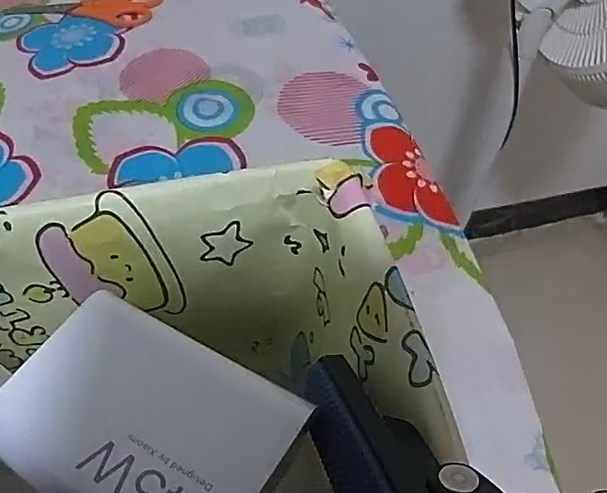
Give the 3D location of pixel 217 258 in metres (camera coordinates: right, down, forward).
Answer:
(-0.022, 0.003, 0.146)

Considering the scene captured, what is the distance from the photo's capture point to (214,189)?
0.438 ft

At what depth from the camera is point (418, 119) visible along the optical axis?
2.718 ft

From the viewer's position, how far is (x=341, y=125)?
29.4 cm

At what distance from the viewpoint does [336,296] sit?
13.8 centimetres

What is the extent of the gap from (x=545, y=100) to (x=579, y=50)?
41.2cm

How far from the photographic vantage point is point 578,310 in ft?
3.60

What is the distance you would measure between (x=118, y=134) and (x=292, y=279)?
0.544 feet

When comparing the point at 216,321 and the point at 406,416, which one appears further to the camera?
the point at 216,321

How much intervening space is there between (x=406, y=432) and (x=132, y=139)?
0.753 feet

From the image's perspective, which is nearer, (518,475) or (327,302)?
(327,302)

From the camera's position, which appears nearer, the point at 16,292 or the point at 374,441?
the point at 374,441

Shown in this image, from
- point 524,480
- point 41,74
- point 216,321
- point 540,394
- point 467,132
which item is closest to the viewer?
point 216,321

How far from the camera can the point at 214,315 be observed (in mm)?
163

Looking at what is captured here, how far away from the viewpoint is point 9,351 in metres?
0.15

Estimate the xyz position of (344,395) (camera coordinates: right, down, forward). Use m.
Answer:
(0.008, 0.028, 0.104)

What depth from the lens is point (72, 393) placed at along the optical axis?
0.10 meters

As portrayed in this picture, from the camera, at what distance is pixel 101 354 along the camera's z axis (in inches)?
4.22

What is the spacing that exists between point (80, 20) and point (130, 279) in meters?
0.29

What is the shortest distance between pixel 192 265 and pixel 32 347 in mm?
59

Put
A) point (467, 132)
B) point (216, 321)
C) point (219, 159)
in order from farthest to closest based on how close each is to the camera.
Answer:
1. point (467, 132)
2. point (219, 159)
3. point (216, 321)

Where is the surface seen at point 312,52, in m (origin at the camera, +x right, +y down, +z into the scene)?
(0.009, -0.117, 0.333)

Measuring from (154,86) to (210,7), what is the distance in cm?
9.5
